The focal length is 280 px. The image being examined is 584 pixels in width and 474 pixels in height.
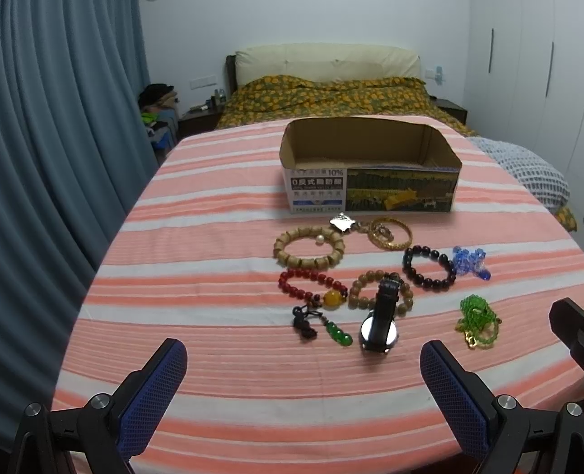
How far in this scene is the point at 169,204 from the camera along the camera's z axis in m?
0.45

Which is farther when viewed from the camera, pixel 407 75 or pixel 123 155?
pixel 407 75

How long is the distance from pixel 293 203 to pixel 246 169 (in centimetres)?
17.7

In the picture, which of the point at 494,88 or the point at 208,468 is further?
the point at 494,88

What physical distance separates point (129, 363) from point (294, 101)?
192.6cm

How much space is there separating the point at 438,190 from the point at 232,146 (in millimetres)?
466

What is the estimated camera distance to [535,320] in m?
0.22

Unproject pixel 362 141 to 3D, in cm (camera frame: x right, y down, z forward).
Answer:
(13.1, -18.4, 50.1)

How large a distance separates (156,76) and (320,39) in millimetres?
1365

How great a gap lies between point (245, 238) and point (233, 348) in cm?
15.8

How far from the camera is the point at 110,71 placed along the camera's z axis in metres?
1.20

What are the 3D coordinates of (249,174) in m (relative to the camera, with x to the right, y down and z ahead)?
(-0.079, -0.116, 0.502)

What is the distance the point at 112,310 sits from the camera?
0.28m

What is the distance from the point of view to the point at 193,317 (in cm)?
27.4

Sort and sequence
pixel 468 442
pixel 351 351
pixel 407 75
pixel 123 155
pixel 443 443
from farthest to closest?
pixel 407 75 → pixel 123 155 → pixel 351 351 → pixel 443 443 → pixel 468 442

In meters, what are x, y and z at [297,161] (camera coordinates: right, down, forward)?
(0.010, -0.143, 0.519)

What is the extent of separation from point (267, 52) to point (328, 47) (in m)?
0.46

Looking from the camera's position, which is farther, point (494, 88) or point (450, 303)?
point (494, 88)

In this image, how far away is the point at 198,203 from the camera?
441mm

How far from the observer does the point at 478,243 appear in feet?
1.06

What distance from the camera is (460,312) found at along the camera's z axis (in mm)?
246

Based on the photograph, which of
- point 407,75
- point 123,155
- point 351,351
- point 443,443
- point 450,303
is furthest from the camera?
point 407,75

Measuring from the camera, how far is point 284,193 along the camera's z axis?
44.5 centimetres
